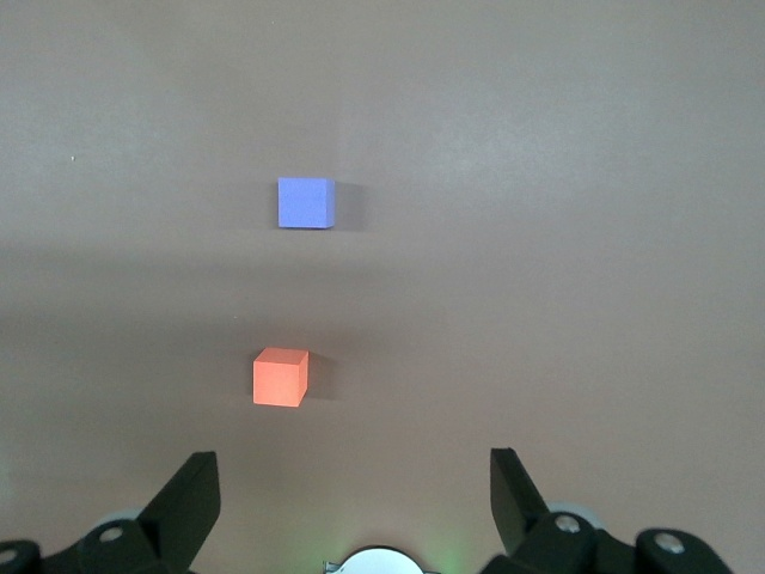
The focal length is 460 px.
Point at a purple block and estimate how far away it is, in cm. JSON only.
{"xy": [305, 202], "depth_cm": 56.1}
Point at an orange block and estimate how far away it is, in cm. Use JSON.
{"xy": [281, 378], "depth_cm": 61.5}
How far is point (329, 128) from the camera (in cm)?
60.5
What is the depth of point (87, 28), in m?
0.601
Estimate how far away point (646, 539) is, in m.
0.097
